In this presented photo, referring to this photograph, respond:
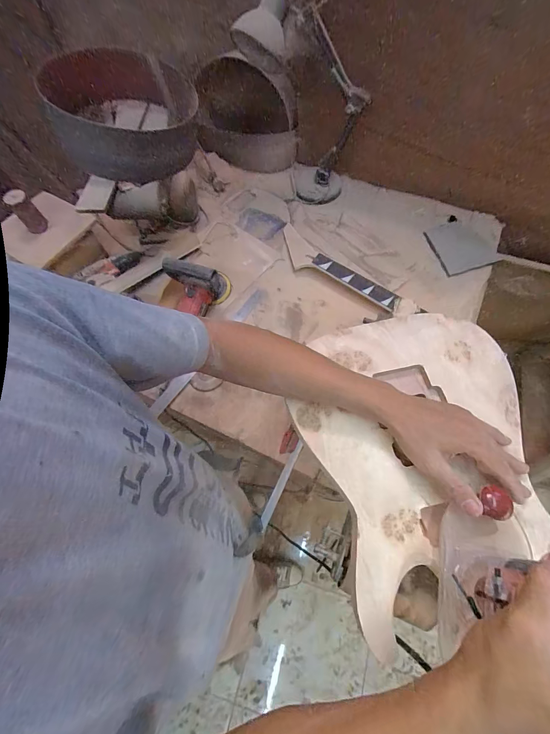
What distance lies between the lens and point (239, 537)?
0.491 meters

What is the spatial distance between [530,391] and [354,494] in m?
1.498

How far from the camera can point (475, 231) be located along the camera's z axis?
0.925 meters

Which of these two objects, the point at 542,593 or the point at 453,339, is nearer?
the point at 542,593

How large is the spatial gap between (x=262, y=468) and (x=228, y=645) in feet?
2.603

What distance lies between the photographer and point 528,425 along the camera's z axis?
137.6cm

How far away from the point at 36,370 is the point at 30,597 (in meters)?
0.133

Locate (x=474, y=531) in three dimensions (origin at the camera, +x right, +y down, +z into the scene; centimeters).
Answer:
(21.8, 18.0, 35.6)

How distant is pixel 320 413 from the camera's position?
424 mm

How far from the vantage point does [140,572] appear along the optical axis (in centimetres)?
27.1

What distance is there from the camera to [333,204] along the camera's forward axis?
0.959 meters

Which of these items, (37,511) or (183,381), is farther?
(183,381)

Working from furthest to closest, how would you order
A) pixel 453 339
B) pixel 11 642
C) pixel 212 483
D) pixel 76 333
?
pixel 453 339
pixel 212 483
pixel 76 333
pixel 11 642

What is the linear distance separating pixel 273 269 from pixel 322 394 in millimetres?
588

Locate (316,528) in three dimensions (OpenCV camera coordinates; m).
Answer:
(0.161, 0.619, 1.250)

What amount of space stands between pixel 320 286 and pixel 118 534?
2.377ft

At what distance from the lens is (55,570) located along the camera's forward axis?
191mm

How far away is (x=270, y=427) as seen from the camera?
719 mm

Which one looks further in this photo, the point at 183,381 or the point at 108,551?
the point at 183,381

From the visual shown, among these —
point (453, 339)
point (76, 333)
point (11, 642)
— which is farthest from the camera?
point (453, 339)

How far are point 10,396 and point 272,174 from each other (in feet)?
3.406

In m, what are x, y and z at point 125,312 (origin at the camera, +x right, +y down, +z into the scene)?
(-0.140, -0.052, 0.306)

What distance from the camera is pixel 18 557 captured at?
173 millimetres
